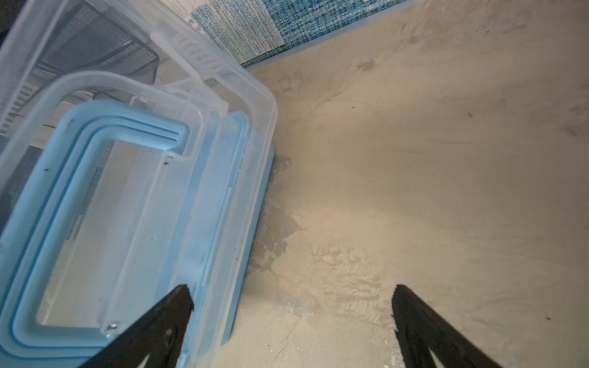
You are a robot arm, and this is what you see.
- Any idea how far the point at column 491, row 244 is from the point at column 405, row 76, in centimetres? Round it.
- 18 cm
- Any idea how far the point at column 335, row 167 is from the point at column 335, row 204, in centimetres? Round it.
- 4 cm
- Any idea how far the point at column 313, row 233 is from the point at column 252, row 283, in centimetres? Round it.
- 10 cm
- From where this photo was taken, how far away is the point at column 335, row 204, in centimetres? Round it.
- 24 cm
